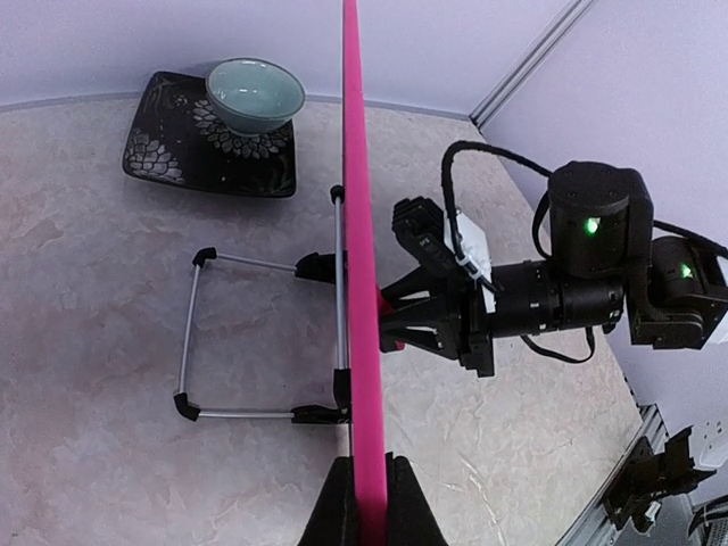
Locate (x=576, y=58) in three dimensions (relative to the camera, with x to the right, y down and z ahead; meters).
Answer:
(0.422, -0.430, 0.648)

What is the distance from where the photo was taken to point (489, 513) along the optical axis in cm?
36.4

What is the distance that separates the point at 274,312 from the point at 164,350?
0.368 ft

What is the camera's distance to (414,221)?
240mm

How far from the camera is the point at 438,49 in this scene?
624 millimetres

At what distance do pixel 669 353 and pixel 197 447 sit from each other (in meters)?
0.793

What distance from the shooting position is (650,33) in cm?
51.1

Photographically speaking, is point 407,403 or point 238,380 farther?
point 407,403

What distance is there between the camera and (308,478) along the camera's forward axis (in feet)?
1.014

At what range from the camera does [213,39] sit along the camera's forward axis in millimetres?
433

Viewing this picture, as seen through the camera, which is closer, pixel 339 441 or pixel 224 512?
pixel 224 512

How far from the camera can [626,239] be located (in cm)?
21.8

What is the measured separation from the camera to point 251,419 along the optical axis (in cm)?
31.4

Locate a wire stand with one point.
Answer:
(191, 331)

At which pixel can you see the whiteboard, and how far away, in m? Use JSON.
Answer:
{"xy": [362, 284], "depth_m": 0.095}

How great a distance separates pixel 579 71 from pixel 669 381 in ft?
2.103

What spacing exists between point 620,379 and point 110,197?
814 mm

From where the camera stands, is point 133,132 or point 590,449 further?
point 590,449

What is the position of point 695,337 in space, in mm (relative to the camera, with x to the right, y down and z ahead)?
(237, 46, 218)
